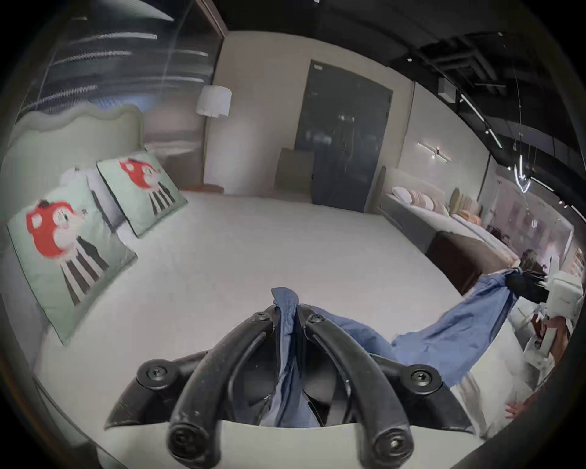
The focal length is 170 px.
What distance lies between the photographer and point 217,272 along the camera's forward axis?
50.1cm

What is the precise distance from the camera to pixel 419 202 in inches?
92.63

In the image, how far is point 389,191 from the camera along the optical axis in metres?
2.614

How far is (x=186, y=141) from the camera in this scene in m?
1.673

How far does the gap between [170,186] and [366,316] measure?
41.62 inches

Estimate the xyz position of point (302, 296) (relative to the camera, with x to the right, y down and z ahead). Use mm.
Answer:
(25, 181, 482)

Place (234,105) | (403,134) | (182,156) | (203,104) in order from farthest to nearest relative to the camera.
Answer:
(403,134) > (234,105) > (182,156) > (203,104)

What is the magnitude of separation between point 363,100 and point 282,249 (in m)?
2.844

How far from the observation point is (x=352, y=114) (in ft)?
7.192

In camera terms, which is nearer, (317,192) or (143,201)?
(143,201)

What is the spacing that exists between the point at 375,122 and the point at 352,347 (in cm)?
318.7

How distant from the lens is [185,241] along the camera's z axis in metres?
0.594

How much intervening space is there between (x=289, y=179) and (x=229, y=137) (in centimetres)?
127.9

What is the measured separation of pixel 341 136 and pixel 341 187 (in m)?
0.849

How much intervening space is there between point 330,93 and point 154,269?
2.902 meters

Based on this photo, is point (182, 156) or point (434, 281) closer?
point (434, 281)

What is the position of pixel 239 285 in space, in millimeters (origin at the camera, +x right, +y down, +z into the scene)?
(-158, 148, 475)

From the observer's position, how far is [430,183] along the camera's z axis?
2742mm

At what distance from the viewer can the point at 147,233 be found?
577mm

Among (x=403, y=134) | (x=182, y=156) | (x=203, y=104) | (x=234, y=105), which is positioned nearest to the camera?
(x=203, y=104)

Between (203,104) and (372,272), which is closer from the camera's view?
(372,272)

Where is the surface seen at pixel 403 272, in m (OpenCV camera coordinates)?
(0.491, 0.173, 0.664)

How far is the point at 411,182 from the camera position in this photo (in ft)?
8.493
